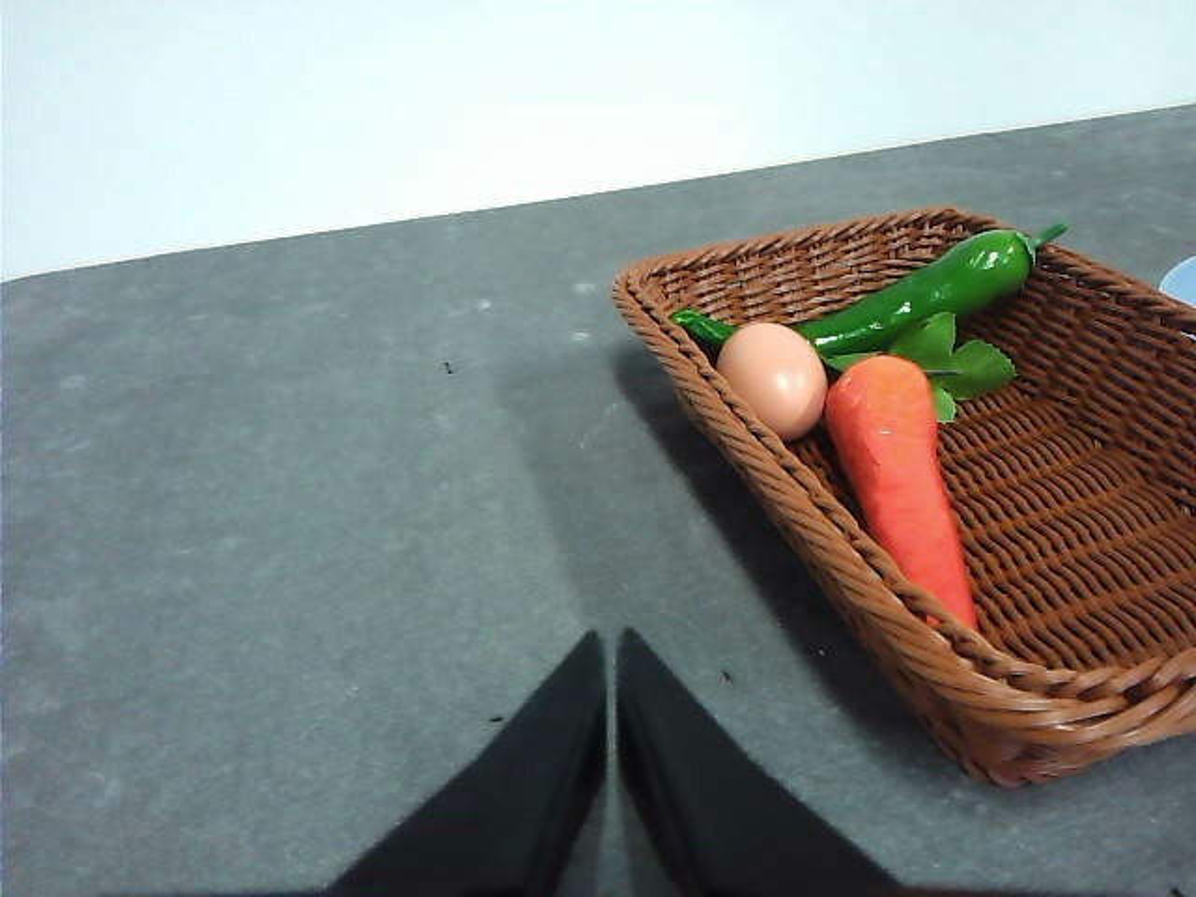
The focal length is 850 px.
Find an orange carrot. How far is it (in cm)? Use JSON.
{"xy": [882, 421], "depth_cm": 30.7}
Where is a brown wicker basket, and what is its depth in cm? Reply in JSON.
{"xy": [1069, 462], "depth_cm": 34.1}
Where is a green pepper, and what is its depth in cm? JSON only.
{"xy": [982, 270], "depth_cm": 38.5}
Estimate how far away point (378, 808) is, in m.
0.248
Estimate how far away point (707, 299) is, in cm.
42.2
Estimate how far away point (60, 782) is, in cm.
26.5
